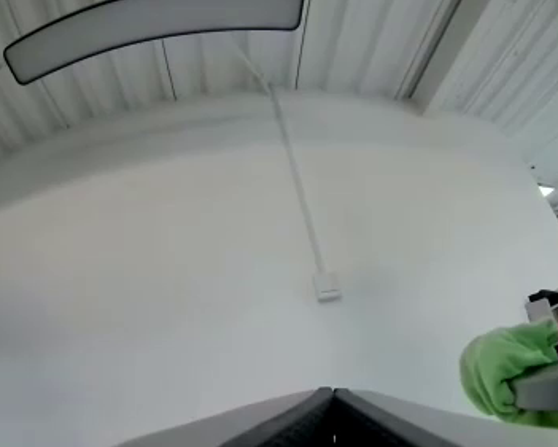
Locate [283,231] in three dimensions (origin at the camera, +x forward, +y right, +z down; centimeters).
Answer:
(85.0, 1.6, 2.7)

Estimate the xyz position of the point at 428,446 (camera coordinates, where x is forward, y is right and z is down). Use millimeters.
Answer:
(41, 41, 63)

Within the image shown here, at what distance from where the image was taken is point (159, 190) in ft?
3.074

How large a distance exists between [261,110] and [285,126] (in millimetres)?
171

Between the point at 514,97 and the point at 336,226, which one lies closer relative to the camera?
the point at 336,226

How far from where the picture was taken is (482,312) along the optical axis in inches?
27.10

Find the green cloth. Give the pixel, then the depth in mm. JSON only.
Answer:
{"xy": [512, 371], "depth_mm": 100}

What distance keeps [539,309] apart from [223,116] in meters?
1.725

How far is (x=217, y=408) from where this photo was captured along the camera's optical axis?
0.552 meters

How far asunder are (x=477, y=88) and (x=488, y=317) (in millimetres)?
1754

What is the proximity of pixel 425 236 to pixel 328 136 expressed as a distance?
64.6cm

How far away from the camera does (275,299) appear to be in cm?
72.0

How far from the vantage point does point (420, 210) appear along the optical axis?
931 millimetres

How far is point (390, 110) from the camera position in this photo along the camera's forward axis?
1.330 metres

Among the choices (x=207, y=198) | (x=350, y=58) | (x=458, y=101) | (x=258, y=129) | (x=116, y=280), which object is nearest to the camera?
(x=116, y=280)

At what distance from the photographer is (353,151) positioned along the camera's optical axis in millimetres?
1088

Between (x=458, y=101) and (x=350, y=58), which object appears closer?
(x=350, y=58)

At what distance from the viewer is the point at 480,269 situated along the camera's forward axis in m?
0.790
